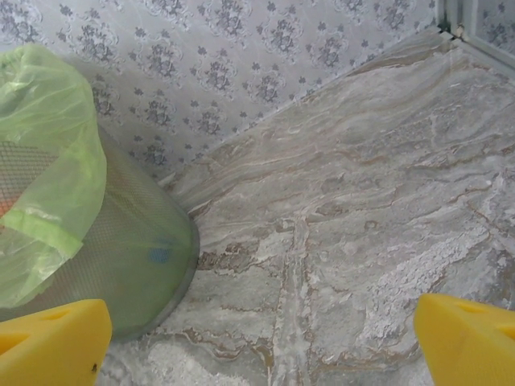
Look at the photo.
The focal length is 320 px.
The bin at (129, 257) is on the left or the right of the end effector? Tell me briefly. Should be left.
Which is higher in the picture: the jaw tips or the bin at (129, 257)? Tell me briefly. The bin at (129, 257) is higher in the picture.
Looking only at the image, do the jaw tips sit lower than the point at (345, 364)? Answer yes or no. No.
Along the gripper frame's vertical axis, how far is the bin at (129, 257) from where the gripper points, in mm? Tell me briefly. Move the gripper 131 millimeters down.
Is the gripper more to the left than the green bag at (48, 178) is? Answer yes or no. No
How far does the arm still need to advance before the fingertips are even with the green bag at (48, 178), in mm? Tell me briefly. Around 152 millimeters forward.
